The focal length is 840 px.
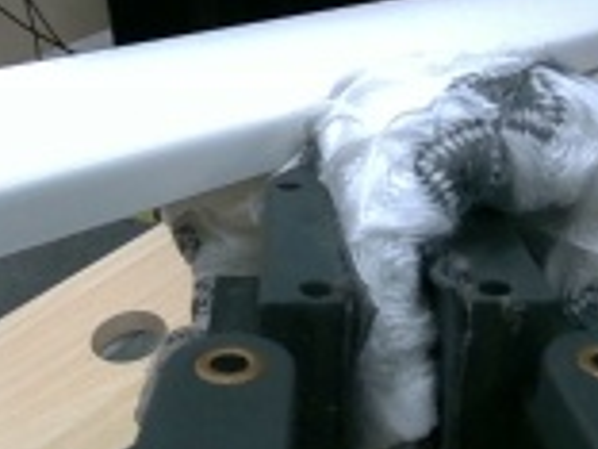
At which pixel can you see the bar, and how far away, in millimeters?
[67, 155], 99 millimeters

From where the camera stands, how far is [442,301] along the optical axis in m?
0.08

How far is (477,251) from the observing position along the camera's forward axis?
0.09m

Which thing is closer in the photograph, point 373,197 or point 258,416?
point 258,416

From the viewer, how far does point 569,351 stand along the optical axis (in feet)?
0.24

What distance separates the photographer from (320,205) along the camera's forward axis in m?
0.10

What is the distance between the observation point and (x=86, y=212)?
105 millimetres

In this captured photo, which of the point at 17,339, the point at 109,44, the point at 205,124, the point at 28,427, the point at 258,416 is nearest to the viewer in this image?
the point at 258,416

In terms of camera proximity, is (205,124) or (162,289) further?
(162,289)

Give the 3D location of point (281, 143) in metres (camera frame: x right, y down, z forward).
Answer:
(-0.002, -0.012, 0.122)

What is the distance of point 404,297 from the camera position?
0.09m

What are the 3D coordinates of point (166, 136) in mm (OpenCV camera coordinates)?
(-17, -12, 108)

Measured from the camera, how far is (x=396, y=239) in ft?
0.29

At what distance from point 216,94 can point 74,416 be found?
1.348ft

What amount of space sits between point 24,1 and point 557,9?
1719 millimetres

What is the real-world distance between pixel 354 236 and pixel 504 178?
0.02 m

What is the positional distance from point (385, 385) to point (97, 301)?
518mm

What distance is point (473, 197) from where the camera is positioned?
3.65 inches
